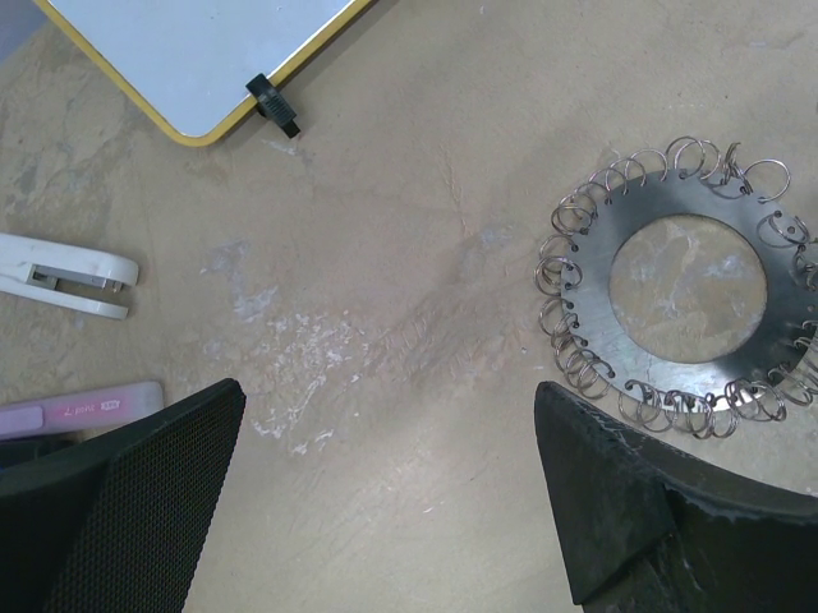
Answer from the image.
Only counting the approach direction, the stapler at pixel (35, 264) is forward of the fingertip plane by 15 cm.
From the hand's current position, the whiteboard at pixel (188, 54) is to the left.
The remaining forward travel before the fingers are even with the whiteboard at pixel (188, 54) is 23 cm.
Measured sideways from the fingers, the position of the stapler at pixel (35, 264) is 24 cm to the left.
